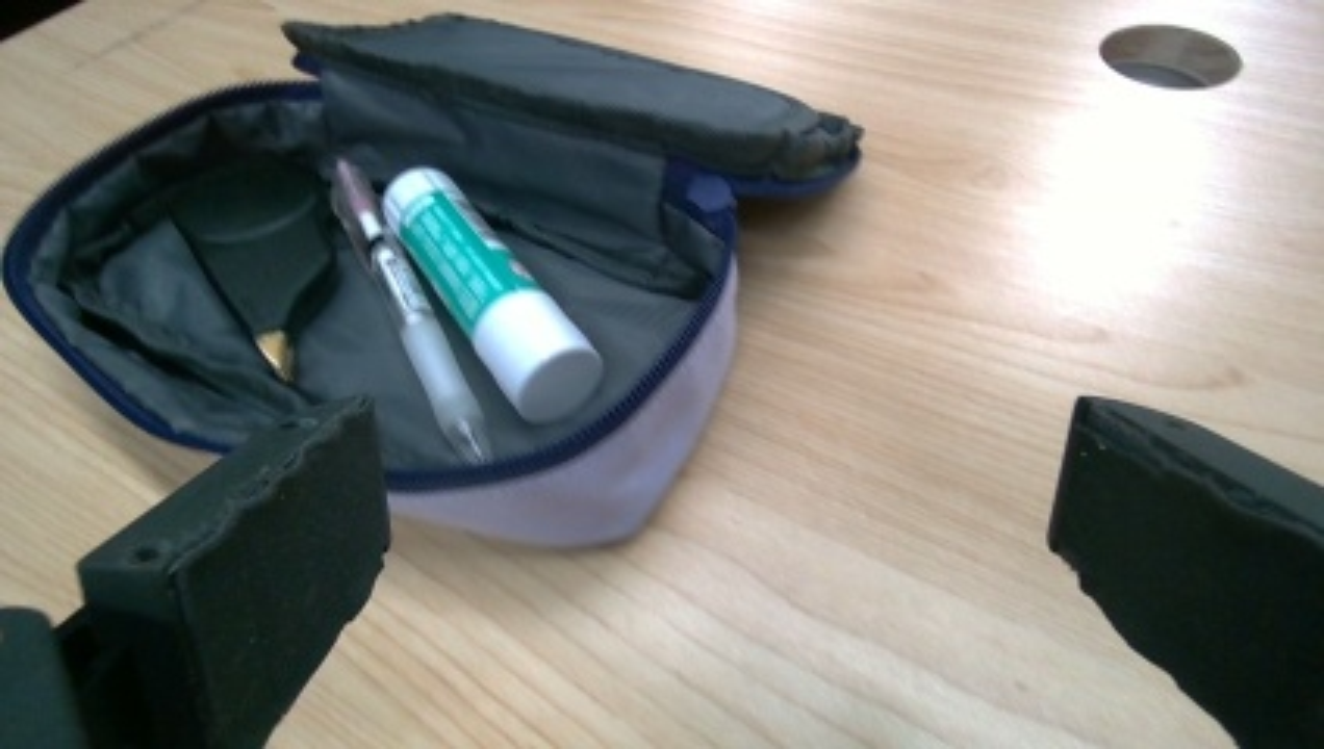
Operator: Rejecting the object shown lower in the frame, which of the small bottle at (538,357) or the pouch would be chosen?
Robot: the pouch
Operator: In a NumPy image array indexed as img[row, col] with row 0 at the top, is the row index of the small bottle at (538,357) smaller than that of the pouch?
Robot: no
